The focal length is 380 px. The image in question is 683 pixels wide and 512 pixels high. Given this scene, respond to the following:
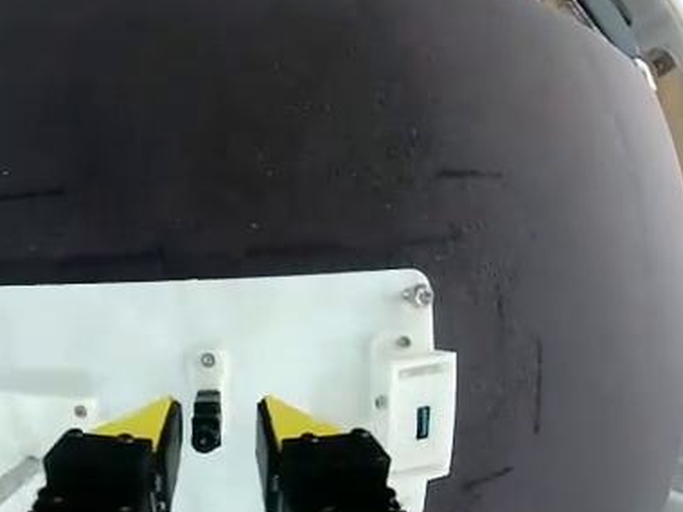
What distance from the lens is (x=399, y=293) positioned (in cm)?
15.5

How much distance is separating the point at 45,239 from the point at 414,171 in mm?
167

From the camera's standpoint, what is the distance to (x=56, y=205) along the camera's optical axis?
12.4 cm

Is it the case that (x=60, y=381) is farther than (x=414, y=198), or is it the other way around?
(x=414, y=198)

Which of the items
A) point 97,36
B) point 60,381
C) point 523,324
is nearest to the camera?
point 60,381

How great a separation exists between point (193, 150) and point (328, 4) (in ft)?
0.39

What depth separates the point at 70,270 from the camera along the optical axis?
123mm

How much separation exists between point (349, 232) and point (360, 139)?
1.75 inches

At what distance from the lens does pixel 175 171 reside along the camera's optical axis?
14.2 cm

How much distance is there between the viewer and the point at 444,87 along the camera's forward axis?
0.19 m

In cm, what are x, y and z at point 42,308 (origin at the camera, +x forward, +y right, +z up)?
(11.1, -11.2, -2.0)

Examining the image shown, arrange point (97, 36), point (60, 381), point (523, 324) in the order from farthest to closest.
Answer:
point (523, 324), point (97, 36), point (60, 381)

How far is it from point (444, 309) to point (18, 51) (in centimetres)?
25.3

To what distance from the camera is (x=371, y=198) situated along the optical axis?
6.54 inches

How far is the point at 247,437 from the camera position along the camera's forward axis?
129mm

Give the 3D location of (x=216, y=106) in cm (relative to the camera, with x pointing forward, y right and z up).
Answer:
(15.1, -5.2, 6.6)

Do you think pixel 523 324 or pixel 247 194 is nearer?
pixel 247 194

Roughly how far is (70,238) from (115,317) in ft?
0.13

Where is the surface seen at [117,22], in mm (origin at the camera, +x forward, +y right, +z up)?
(143, -104, 123)

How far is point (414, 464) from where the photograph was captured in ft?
0.42

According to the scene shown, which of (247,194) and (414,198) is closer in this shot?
(247,194)

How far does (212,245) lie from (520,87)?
0.22 meters

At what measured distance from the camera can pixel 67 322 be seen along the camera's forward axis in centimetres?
11.4
